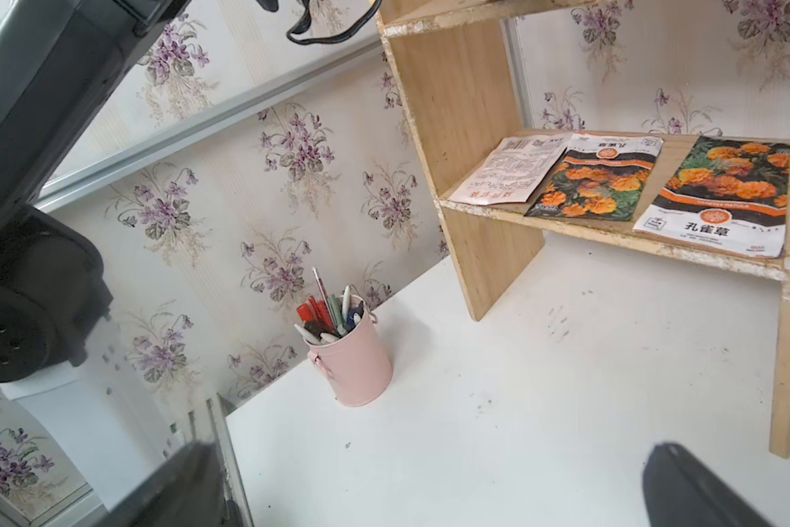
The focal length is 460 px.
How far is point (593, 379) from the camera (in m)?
0.566
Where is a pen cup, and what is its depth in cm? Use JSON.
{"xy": [353, 360], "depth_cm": 61.0}
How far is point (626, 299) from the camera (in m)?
0.651
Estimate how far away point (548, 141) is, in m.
0.626
